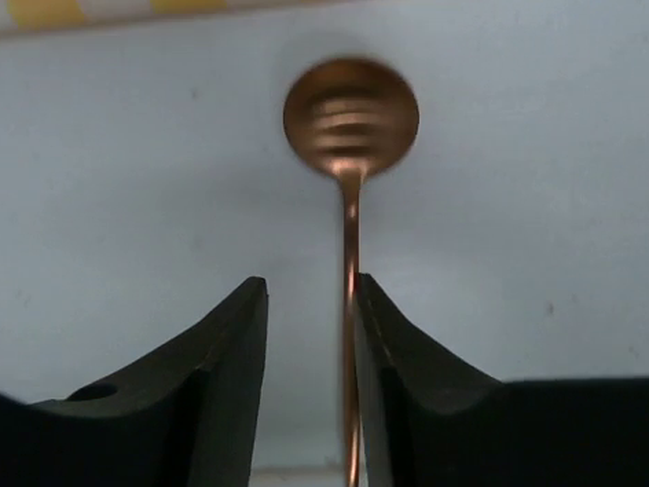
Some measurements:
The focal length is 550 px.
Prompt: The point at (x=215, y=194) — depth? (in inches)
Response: Looks like 8.7in.

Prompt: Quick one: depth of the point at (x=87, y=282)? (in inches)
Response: That's 9.4in.

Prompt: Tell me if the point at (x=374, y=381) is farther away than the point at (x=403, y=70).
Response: Nope.

